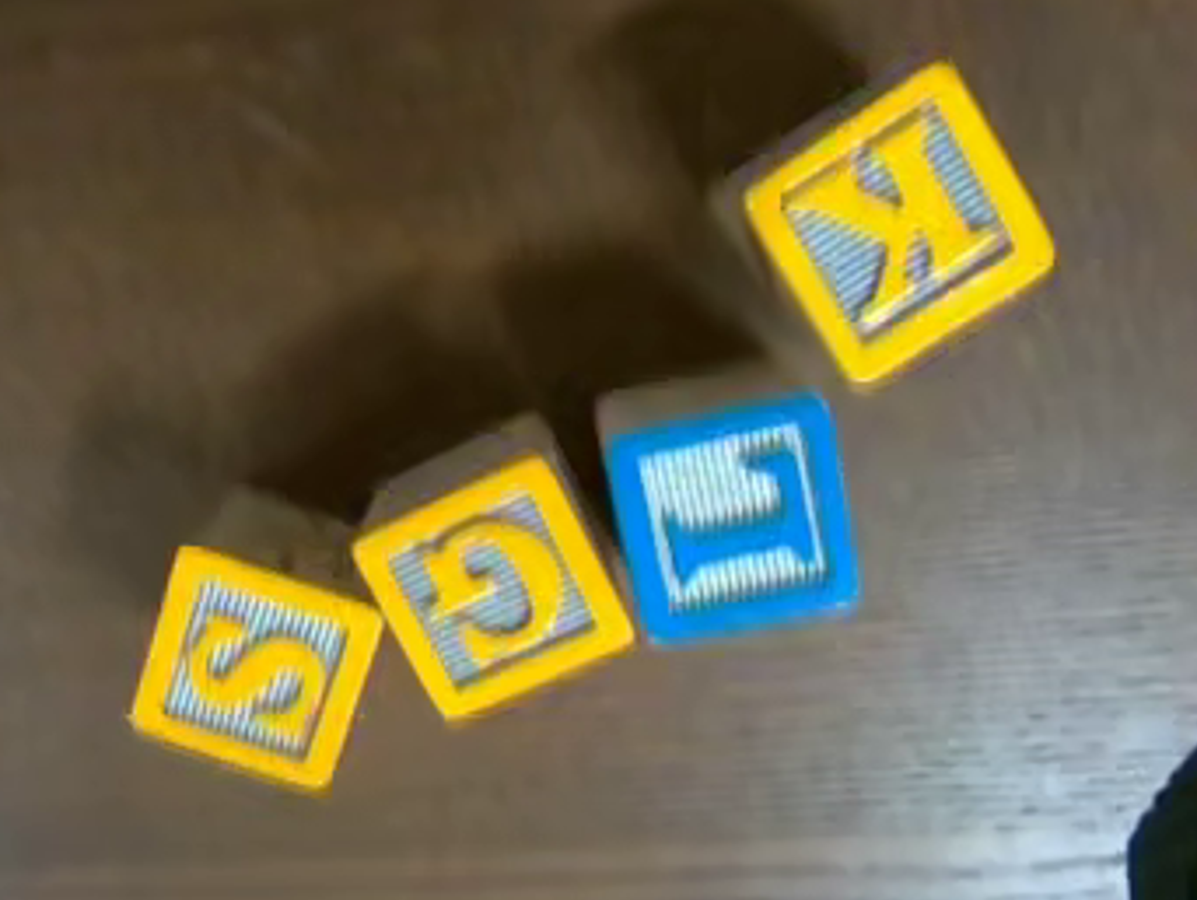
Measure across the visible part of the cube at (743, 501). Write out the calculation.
True size ≈ 3.0 cm
Endpoints: (616, 524), (840, 484)
Size in the image = √((840 - 616)² + (524 - 484)²) = 228 px
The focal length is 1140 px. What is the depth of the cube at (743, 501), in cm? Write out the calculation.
Depth = focal length · true size / size in the image = 1140 · 3.0 / 228 = 15.0 cm
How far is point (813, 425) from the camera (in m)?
0.151
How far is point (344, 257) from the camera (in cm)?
17.8
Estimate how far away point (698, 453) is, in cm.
15.2
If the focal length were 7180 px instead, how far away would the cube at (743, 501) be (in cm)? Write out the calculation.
Depth = focal length · true size / size in the image = 7180 · 3.0 / 228 = 94.5 cm
